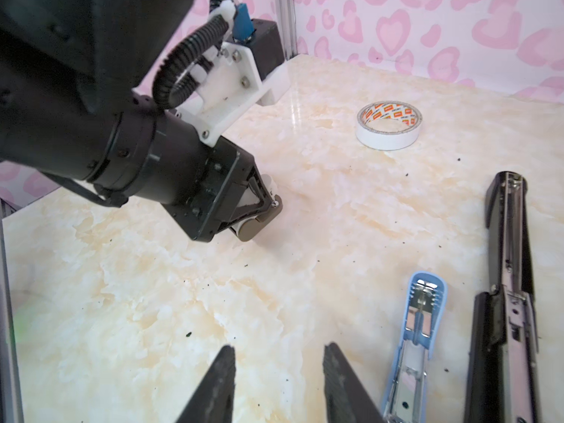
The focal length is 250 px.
Input: i need the depth for the spot at (495,197)
Measure in inches. Just the number.
Output: 10.5
Input: Give me the range from the camera to the smaller light-blue stapler located at (415,347). Measure in inches. Just the number.
Output: 7.5
Input: Could you work out the distance between the smaller light-blue stapler located at (415,347) and the spot at (35,91), in inches? Just the number.
Output: 10.3
Input: What's the distance to the spot at (480,231) from the camera position, in inches? Just the number.
Output: 10.4
Input: What depth does the camera see the spot at (405,43) at, in inches? Just the number.
Output: 20.3
Input: Estimate the distance from the camera to the spot at (360,284). Measure in inches. Just the number.
Output: 9.7
Input: Estimate the distance from the camera to the spot at (35,91). Measure in inches. Just the number.
Output: 3.9
